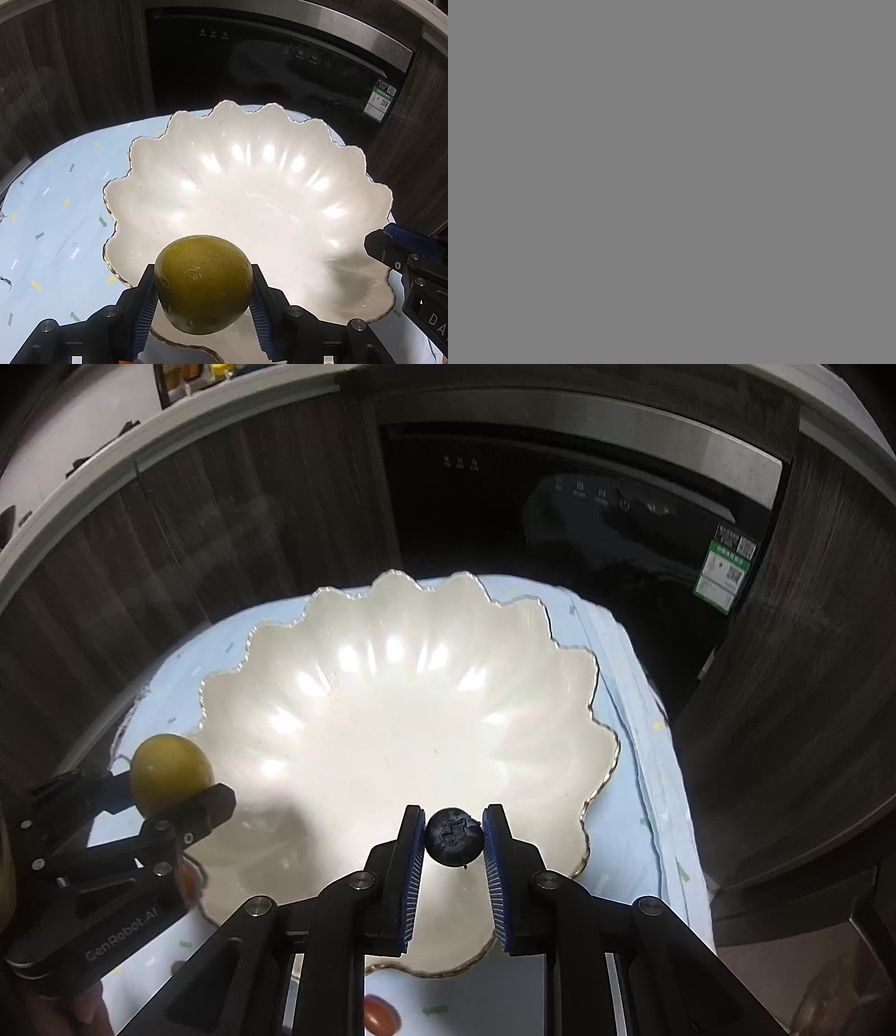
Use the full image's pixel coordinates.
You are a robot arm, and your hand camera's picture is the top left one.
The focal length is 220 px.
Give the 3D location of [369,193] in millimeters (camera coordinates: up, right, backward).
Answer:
(-6, 168, -218)

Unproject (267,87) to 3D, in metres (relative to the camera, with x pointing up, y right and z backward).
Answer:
(0.208, 0.097, -0.452)

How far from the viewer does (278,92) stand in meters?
0.45

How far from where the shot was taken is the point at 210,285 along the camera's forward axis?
0.253ft

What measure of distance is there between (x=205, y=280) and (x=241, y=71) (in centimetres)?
47.4

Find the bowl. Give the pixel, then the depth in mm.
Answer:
(277, 198), 255 mm

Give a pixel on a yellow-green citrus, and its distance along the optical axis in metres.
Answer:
(203, 284), 0.077 metres

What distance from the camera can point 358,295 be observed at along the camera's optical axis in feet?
0.52

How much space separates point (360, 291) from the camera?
16.0 centimetres

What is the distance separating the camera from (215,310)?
2.96 inches

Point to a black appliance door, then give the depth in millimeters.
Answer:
(277, 62), 399 millimeters

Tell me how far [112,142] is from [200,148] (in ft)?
0.49

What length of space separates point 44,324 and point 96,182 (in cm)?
23.6

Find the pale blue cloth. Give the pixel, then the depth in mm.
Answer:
(53,220), 211 mm

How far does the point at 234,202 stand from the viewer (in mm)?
247

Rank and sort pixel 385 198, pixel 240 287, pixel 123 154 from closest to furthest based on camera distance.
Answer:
pixel 240 287 < pixel 385 198 < pixel 123 154

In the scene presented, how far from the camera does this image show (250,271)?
9.2cm

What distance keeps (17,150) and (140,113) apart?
15.98 inches

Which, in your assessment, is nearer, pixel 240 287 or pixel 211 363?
pixel 240 287

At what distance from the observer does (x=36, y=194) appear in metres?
0.23

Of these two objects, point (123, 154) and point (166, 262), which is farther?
point (123, 154)
